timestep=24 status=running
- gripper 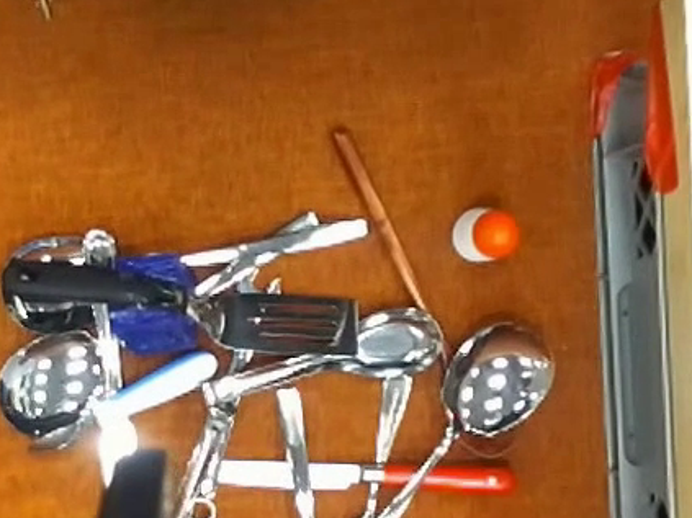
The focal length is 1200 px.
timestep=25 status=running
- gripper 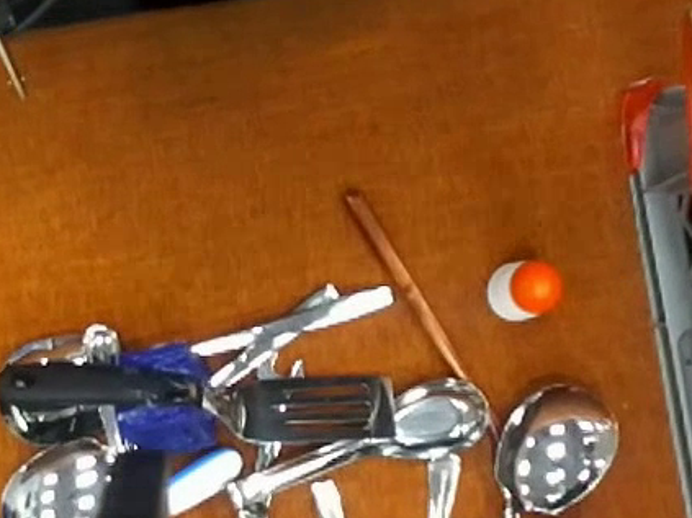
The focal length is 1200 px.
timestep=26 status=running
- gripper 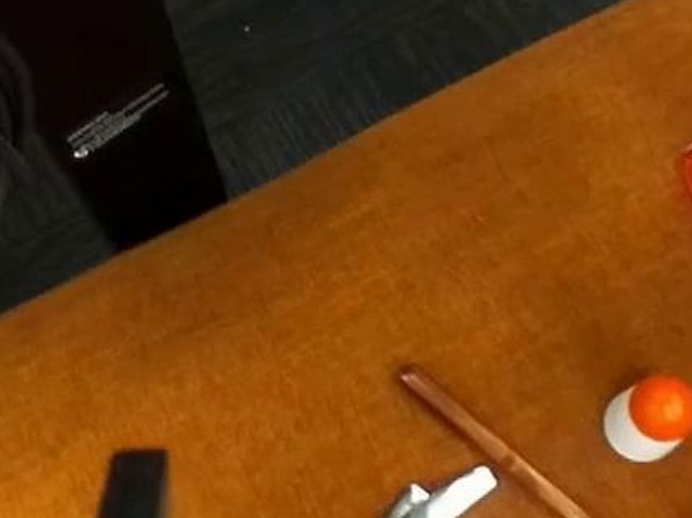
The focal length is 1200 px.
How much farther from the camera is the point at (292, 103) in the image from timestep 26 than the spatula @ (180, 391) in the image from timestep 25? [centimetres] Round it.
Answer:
48 centimeters.
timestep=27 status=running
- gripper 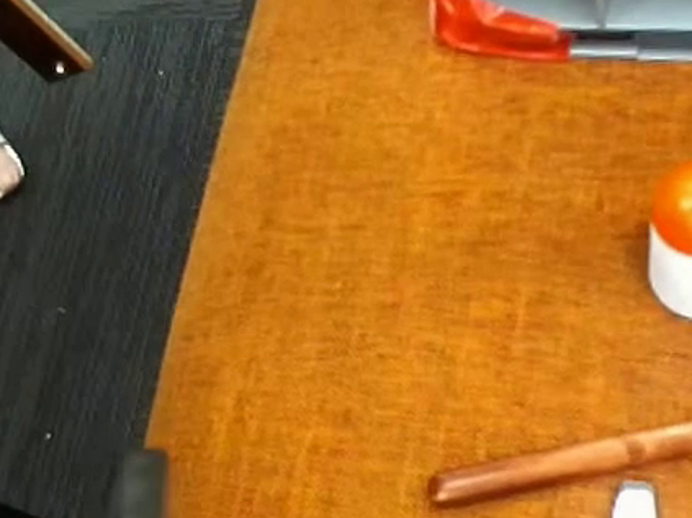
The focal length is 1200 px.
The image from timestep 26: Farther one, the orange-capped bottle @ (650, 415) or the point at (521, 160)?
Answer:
The point at (521, 160).
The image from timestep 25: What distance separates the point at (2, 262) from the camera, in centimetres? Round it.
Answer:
69 centimeters.
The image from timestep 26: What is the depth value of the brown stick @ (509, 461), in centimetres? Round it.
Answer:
55 centimeters.
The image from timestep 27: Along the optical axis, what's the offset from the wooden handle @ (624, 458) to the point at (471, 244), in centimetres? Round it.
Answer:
6 centimeters.
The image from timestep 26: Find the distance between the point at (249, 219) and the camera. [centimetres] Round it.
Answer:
63 centimeters.
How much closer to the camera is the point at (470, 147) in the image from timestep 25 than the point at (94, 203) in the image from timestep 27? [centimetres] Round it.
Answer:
35 centimeters.
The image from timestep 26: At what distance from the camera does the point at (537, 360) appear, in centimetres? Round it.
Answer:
57 centimeters.
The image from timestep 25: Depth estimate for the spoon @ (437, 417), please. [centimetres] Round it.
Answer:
68 centimeters.
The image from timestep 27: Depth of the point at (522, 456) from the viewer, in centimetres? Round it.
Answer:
37 centimeters.
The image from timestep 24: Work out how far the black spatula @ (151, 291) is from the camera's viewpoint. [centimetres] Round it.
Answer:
74 centimeters.
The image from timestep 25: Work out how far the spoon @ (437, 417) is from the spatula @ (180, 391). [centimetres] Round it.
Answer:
15 centimeters.
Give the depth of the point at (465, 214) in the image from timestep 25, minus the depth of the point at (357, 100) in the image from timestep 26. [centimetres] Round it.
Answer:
-42 centimeters.
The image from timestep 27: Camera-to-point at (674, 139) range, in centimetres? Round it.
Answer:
41 centimeters.
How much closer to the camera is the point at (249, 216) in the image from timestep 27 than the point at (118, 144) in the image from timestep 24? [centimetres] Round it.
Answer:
29 centimeters.
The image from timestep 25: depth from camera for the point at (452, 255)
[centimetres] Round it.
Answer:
71 centimeters.
